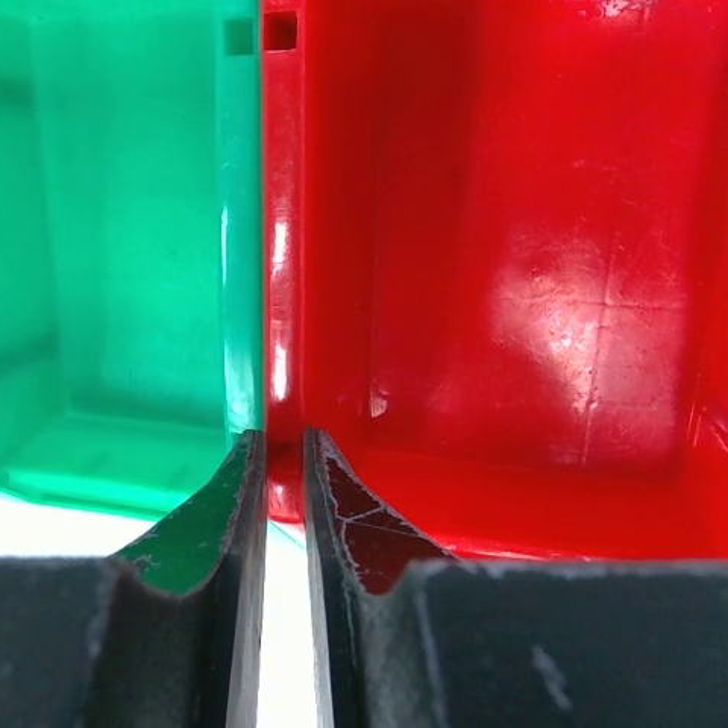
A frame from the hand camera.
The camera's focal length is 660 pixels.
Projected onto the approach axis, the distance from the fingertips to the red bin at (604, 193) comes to 7.8 centimeters.
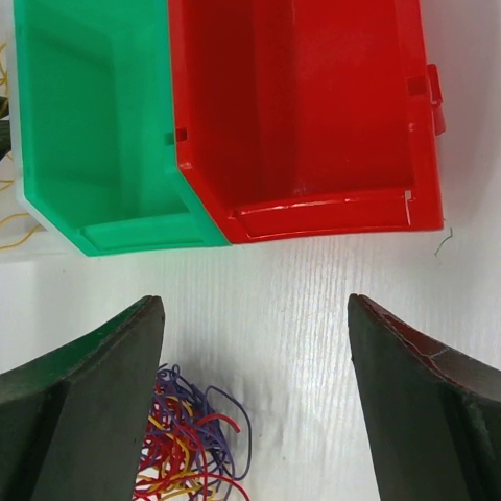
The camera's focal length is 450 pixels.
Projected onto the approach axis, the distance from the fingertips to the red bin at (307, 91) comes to 17.0 centimeters.
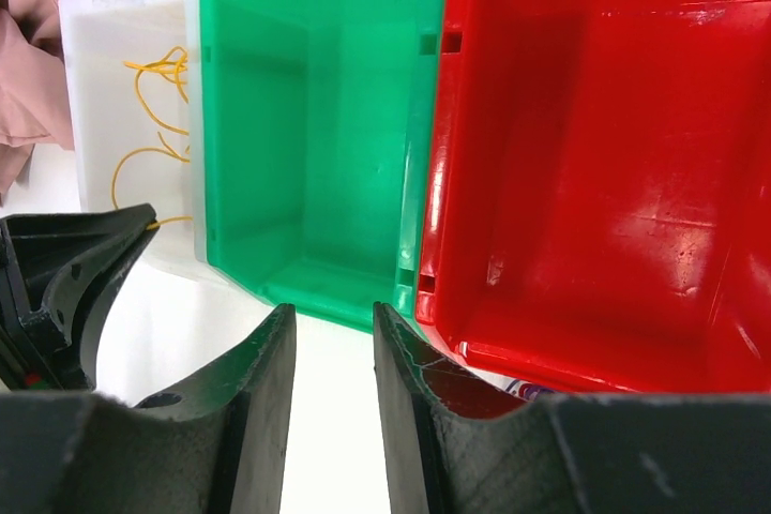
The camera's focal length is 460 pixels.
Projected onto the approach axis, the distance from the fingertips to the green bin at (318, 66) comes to 18.3 centimeters.
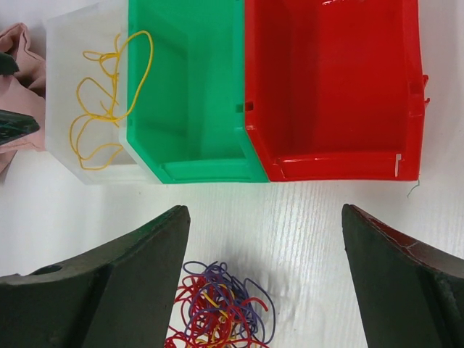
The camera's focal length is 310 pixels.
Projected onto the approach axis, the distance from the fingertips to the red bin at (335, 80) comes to 16.7 centimeters.
